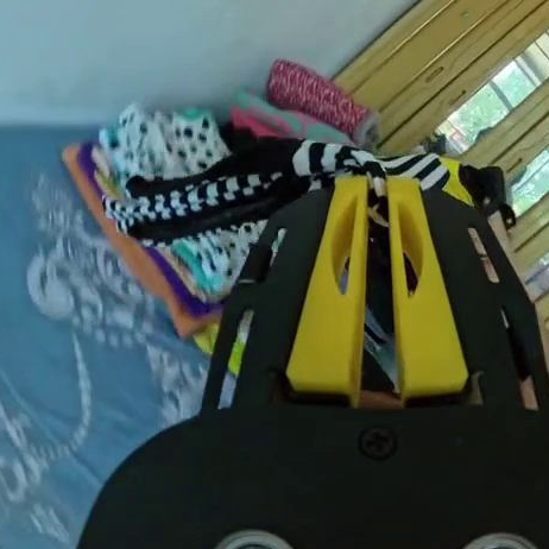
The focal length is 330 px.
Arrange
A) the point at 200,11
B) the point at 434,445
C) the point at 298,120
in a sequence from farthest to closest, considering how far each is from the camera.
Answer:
the point at 298,120, the point at 200,11, the point at 434,445

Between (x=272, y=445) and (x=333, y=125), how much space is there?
5.125 feet

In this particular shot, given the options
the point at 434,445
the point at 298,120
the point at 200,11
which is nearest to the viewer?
the point at 434,445

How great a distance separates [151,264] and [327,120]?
998 mm

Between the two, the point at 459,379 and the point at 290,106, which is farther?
the point at 290,106

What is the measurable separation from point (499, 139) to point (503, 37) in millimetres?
701

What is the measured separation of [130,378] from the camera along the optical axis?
0.920 meters

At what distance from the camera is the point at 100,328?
3.052 ft

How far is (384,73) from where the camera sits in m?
1.796

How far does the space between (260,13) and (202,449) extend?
59.27 inches

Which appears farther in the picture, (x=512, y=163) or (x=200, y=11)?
(x=512, y=163)

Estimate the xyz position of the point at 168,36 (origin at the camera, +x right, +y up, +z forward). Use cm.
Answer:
(-44.2, 80.2, 99.8)

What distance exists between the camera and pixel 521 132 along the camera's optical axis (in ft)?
5.316

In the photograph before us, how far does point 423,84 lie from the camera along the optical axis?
1.720 m

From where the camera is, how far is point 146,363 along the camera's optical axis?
0.975 metres

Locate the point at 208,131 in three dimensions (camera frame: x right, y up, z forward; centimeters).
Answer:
(-27.6, 53.0, 122.4)

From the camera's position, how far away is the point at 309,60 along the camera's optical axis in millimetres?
1618

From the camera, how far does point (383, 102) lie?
6.138ft

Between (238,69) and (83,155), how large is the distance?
811 millimetres

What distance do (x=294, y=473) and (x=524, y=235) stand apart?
2454mm

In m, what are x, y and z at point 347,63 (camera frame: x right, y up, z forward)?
(0.425, 1.380, 1.873)

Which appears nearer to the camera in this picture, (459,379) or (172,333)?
(459,379)

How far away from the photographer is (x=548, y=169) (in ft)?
5.296
